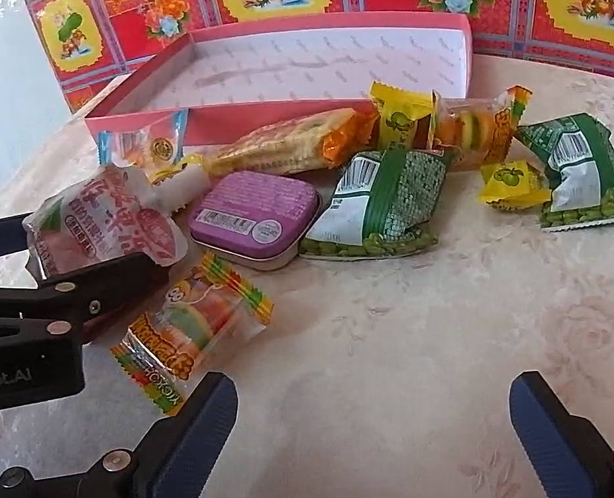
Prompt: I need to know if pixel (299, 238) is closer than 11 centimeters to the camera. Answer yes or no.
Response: No.

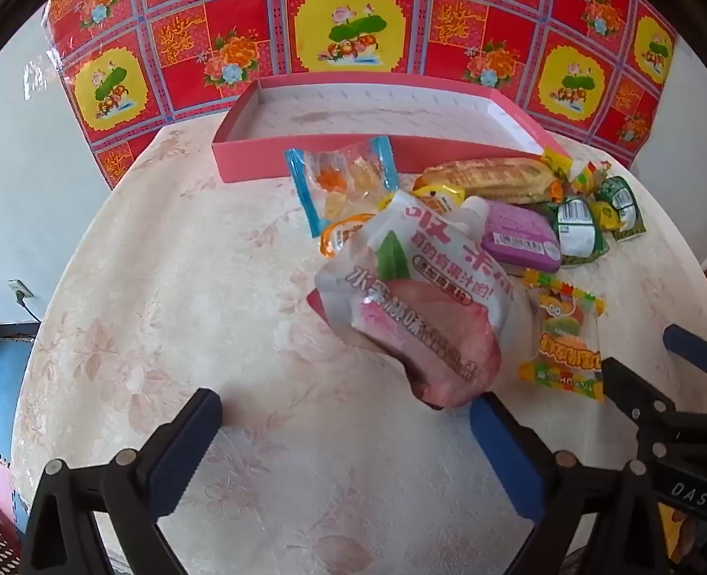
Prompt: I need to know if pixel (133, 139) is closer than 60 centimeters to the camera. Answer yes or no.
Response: Yes.

